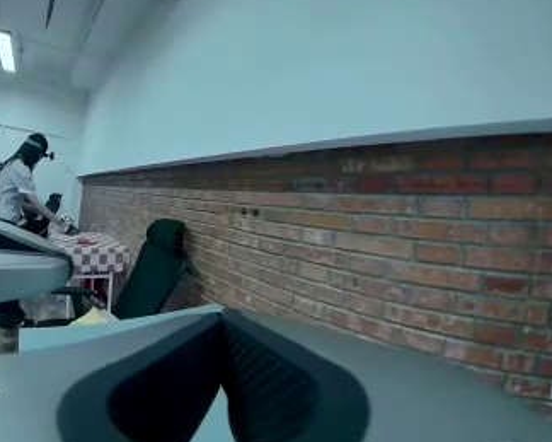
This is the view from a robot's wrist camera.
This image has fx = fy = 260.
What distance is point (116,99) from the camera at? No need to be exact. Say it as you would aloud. Two hundred ten centimetres
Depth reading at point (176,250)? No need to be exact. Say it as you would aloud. One hundred twenty-two centimetres
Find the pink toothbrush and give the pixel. No pink toothbrush in view
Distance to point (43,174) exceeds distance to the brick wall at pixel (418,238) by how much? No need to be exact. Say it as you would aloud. Two hundred forty-nine centimetres
